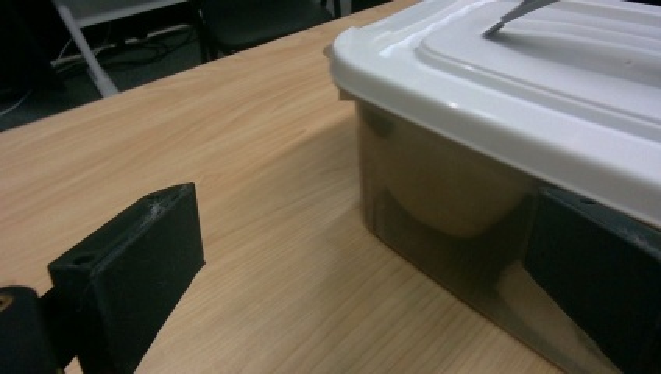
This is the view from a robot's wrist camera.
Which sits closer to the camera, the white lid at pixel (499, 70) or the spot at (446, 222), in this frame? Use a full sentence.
Depth-wise, of the white lid at pixel (499, 70) and the spot at (446, 222), the nearer is the white lid at pixel (499, 70).

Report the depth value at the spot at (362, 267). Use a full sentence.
The camera sees the spot at (362, 267) at a depth of 234 mm.

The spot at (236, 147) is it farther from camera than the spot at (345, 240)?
Yes

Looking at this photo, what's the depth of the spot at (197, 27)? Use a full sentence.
Relative to the camera, the spot at (197, 27) sits at a depth of 938 mm.

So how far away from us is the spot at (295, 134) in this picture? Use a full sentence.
The range from the camera to the spot at (295, 134) is 332 mm.

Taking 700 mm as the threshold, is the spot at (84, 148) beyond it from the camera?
No

